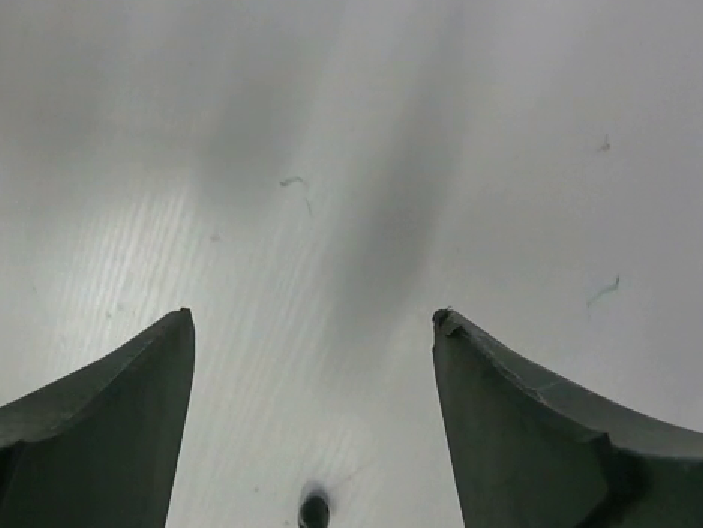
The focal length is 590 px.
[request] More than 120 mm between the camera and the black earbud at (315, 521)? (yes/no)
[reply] Yes.
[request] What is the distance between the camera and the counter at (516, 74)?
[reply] The distance between the camera and the counter at (516, 74) comes out to 231 mm.
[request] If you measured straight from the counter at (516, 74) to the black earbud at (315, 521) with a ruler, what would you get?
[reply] The 3D distance between the counter at (516, 74) and the black earbud at (315, 521) comes to 203 mm.
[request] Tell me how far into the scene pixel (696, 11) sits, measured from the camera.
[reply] From the look of it, pixel (696, 11) is 228 mm from the camera.
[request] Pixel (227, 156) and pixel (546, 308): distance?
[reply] The direct distance between pixel (227, 156) and pixel (546, 308) works out to 145 mm.
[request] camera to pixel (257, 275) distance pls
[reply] Measured from the camera, pixel (257, 275) is 243 mm away.
